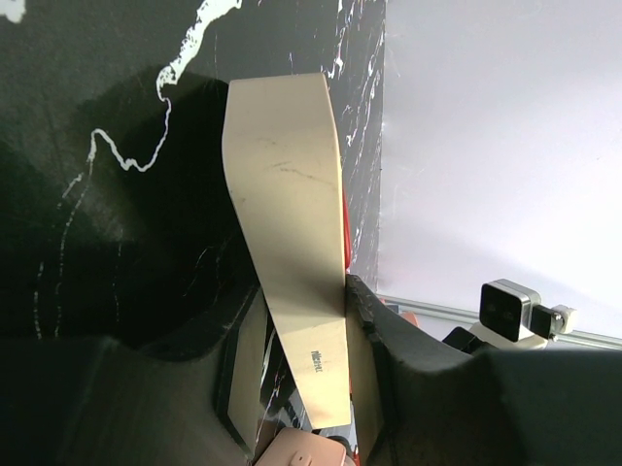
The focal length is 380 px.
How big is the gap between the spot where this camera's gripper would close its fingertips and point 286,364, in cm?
10.5

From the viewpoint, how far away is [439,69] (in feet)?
1.524

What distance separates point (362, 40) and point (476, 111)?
25.0 cm

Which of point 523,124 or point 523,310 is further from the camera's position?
point 523,124

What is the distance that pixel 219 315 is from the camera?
0.099 m

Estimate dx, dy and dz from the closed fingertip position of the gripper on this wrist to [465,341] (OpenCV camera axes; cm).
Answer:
(12.7, 6.6, 15.9)

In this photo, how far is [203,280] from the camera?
121 mm

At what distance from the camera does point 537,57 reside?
1.376 feet

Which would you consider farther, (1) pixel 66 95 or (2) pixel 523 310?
(2) pixel 523 310

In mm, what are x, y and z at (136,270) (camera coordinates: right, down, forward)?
(-42, 8, 89)

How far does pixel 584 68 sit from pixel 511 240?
35.9cm

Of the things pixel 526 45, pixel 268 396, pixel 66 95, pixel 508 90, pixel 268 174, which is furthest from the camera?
pixel 508 90

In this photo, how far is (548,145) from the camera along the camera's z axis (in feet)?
1.672

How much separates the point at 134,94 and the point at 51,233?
0.111 feet

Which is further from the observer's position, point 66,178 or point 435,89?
point 435,89

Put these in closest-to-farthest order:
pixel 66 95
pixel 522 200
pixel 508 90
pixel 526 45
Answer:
pixel 66 95 → pixel 526 45 → pixel 508 90 → pixel 522 200

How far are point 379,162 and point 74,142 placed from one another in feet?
1.853

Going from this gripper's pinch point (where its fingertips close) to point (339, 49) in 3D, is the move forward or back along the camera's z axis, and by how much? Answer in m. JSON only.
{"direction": "forward", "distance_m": 0.097}

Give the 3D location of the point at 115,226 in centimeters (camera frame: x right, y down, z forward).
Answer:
(-4.2, -0.2, 8.1)

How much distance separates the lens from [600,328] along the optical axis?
881 mm

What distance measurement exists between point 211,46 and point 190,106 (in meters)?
0.020

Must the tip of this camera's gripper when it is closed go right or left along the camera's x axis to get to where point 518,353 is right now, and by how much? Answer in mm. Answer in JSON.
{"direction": "right", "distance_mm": 21}

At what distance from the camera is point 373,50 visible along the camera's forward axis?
380 millimetres

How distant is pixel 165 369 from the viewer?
46 millimetres

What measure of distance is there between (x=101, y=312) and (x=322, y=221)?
5.8 centimetres

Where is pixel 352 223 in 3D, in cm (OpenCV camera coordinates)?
(4.4, -1.4, 41.8)

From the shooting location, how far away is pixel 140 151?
85mm
